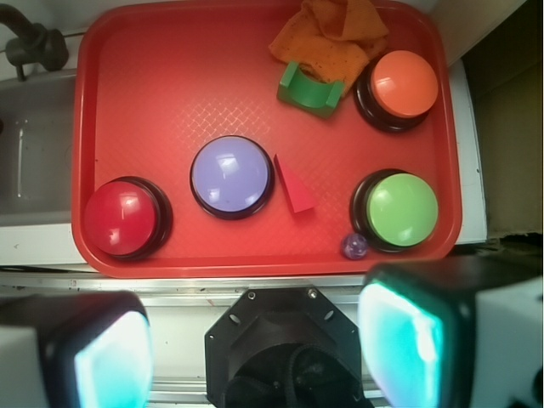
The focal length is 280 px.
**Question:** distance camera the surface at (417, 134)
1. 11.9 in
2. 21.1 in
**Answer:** 1

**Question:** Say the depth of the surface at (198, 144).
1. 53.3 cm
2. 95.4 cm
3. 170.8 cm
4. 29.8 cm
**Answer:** 4

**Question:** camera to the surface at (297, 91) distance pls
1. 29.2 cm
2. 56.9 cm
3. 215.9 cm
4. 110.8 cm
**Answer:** 1

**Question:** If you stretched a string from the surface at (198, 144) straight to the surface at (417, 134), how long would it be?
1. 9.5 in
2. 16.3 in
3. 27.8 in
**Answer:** 1

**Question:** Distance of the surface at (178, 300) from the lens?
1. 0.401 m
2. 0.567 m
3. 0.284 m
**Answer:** 3

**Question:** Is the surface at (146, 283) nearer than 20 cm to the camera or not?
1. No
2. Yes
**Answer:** 1

